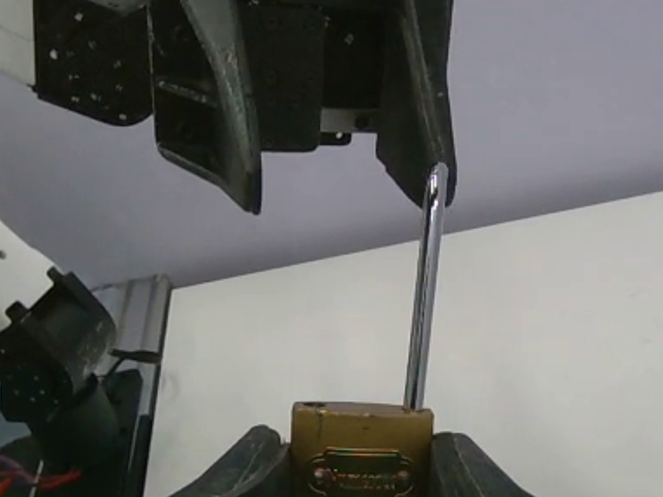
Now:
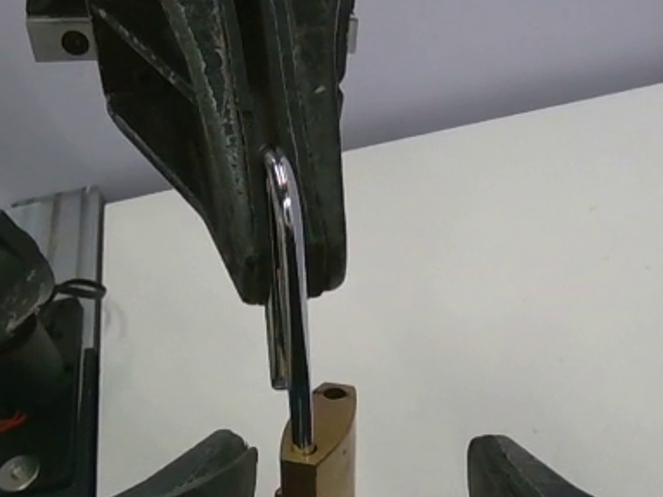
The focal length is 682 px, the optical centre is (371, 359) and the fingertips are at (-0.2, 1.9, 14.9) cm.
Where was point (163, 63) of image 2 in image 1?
[199, 93]
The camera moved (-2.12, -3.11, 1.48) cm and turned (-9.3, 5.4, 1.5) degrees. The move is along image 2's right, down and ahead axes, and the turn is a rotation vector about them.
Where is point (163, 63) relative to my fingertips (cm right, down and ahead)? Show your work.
Match in image 1: (199, 93)
Lens distortion: small
Corrected for the turn = (199, 93) rotated by (9.3, -5.4, -1.5) degrees = (102, -49)
Parallax in y = -49 − 63 = -112 px
Pixels from centre = -49 − 359 = -408 px
Depth = (focal length × move down − pixels from centre × move ahead) ÷ parallax = (682 × (-3.11) − (-408) × 1.48) ÷ (-112) = (-2121.02 − (-603.84)) ÷ (-112) = -1517.18 ÷ (-112) = 13.5 cm
Right of the camera = (x − centre x) × depth ÷ focal length = (163 − 371) × 13.5 ÷ 682 = -4.1 cm
Down from the camera = (y − centre y) × depth ÷ focal length = (63 − 359) × 13.5 ÷ 682 = -5.9 cm
From the fingertips = (right, down, depth) − fingertips = (-4.1, -5.9, 13.5) − (-0.2, 1.9, 14.9) = (-3.9, -7.8, -1.4) cm
If I closed now, would that point be between the fingertips? no
